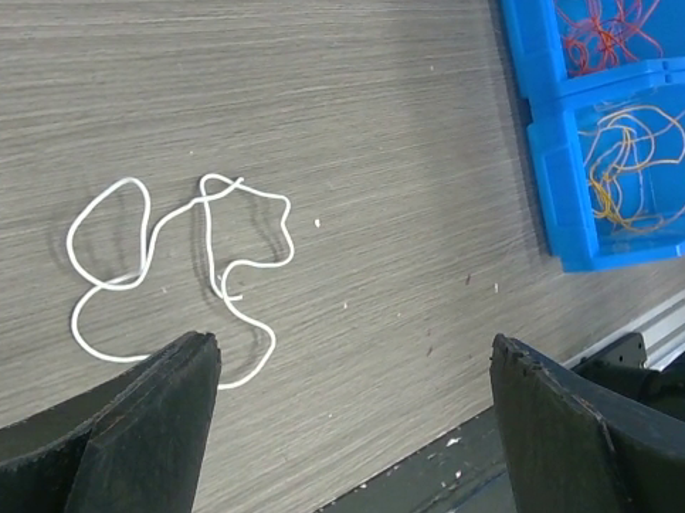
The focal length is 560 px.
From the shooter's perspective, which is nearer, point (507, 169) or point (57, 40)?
point (57, 40)

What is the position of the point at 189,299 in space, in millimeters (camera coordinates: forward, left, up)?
(338, 92, -26)

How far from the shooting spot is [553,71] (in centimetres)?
46.2

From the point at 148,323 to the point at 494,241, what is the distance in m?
0.298

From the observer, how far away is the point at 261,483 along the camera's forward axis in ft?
1.164

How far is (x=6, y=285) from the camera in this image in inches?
11.36

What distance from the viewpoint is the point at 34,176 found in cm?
29.9

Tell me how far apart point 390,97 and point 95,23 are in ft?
0.683

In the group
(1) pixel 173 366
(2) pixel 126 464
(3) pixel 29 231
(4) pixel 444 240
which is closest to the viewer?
(2) pixel 126 464

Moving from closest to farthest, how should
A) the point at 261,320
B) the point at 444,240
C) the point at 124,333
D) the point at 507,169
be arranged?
the point at 124,333 < the point at 261,320 < the point at 444,240 < the point at 507,169

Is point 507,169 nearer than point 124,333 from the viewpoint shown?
No

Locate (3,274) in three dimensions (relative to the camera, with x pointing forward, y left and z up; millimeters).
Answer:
(288, 172, -9)

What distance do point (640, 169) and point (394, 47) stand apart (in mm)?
336

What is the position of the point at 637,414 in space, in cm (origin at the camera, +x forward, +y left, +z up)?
(8.8, -4.8, -2.6)

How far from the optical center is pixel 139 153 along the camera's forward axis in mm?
329

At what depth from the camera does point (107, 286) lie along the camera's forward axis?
0.306 metres

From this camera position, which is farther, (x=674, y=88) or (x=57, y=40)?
(x=674, y=88)

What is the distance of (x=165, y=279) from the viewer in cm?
33.1

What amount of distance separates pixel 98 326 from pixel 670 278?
2.060ft

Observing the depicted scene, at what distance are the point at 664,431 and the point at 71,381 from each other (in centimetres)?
29.7

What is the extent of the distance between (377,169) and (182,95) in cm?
14.9

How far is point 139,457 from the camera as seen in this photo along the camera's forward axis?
0.096 meters

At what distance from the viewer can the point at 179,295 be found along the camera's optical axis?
1.100ft
